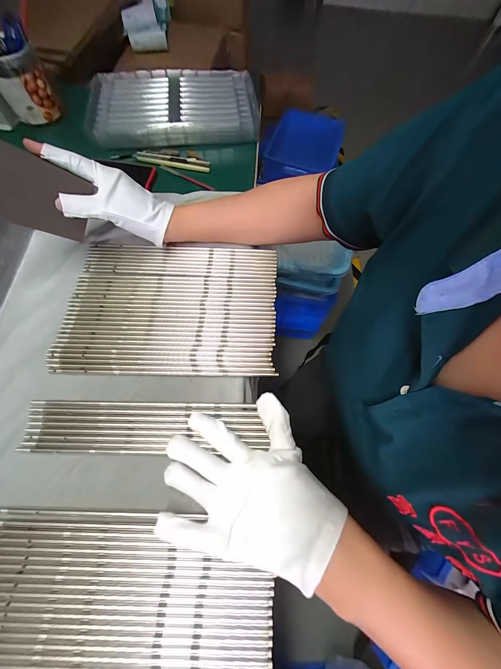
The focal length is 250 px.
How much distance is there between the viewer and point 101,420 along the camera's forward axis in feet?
0.867

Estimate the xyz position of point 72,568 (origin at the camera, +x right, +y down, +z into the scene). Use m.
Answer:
(-0.152, 0.200, 0.217)

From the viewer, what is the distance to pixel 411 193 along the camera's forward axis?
20.1 cm

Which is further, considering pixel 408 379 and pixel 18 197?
pixel 18 197

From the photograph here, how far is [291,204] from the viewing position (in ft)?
1.048

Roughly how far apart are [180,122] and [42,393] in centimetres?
44.0

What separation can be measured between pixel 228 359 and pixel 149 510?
16.2 cm

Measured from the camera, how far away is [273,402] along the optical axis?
0.254 m

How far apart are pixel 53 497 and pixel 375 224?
401 millimetres

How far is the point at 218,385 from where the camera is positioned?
0.934 ft

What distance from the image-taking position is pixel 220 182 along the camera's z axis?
1.613 ft

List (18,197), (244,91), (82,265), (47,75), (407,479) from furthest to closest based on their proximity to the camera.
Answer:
(244,91) → (47,75) → (82,265) → (18,197) → (407,479)

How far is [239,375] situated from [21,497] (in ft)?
0.764

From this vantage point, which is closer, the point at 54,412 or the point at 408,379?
the point at 408,379

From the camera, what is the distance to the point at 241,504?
8.49 inches

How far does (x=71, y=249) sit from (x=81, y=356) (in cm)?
16.1

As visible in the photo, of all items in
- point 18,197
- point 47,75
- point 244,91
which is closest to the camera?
point 18,197

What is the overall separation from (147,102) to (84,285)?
1.163ft

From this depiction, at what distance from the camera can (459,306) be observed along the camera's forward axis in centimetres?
16.1

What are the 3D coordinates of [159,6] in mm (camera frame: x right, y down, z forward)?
(-272, -977, 758)

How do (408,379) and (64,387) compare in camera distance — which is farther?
(64,387)

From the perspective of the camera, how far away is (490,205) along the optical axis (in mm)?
159

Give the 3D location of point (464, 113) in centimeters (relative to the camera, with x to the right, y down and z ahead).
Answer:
(14.1, -14.5, 16.7)
